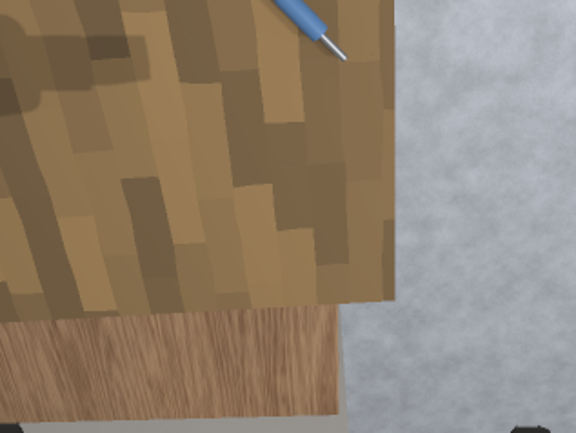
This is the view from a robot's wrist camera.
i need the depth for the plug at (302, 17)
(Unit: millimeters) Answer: 317 millimeters
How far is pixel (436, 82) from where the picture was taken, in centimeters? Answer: 123.2 centimeters
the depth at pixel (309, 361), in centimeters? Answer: 45.4 centimeters
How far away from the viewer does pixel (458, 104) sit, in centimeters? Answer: 125.5 centimeters
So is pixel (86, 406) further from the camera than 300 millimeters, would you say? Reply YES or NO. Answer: YES
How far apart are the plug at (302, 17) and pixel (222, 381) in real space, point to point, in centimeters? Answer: 25.7 centimeters
